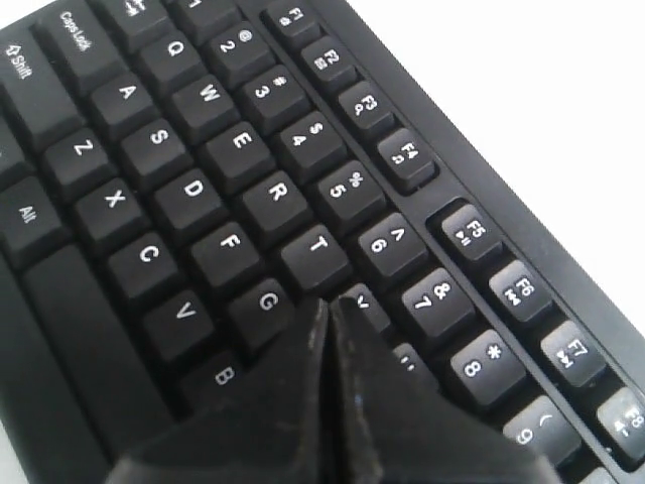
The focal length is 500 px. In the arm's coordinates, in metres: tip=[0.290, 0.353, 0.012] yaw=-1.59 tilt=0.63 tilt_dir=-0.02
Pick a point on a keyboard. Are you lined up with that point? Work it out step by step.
Keyboard: pixel (218, 161)
Spot straight below the gripper: (327, 360)
Gap right in the image ≈ -0.031 m
Gap up in the image ≈ 0.053 m
Image right, in the arm's axes = (cos(yaw), sin(yaw)) = (cos(-1.59), sin(-1.59)) = (-0.019, -1.000)
Image up, in the arm's axes = (-sin(yaw), cos(yaw)) = (1.000, -0.019)
Move = gap right * image right + gap up * image up = -0.031 * (-0.019, -1.000) + 0.053 * (1.000, -0.019) = (0.054, 0.030) m
Target = tip + move = (0.290, 0.353) + (0.054, 0.030) = (0.344, 0.383) m
Distance to move = sqrt(0.054^2 + 0.030^2) = 0.062 m
Lined up (within 0.02 m)? 0.062 >= 0.02, so no
